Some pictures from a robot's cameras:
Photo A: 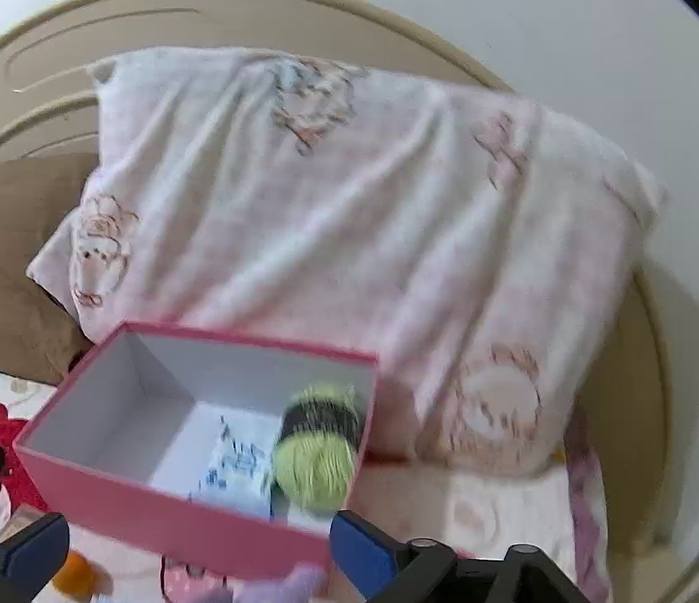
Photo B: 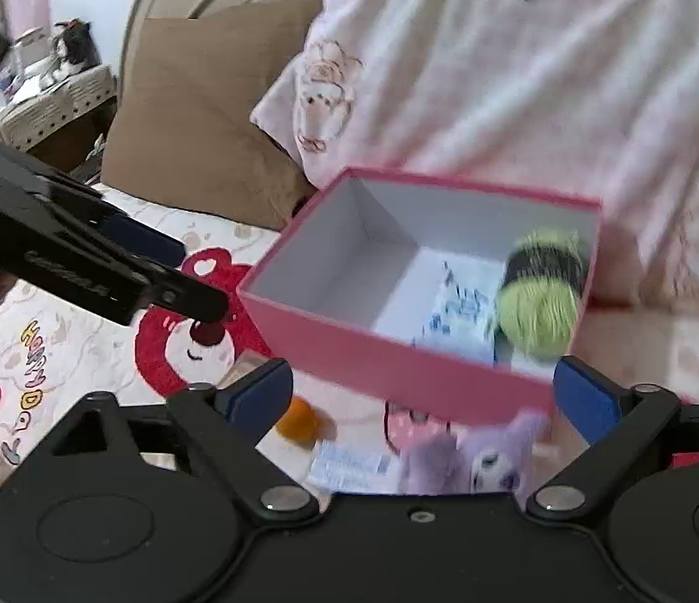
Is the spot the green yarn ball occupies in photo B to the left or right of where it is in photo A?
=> Right.
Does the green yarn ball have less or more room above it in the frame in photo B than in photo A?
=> Less.
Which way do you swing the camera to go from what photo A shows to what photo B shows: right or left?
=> Left.
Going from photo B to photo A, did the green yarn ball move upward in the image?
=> No.
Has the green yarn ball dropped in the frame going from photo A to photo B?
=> No.
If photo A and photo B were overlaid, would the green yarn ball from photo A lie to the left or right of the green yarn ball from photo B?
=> Left.
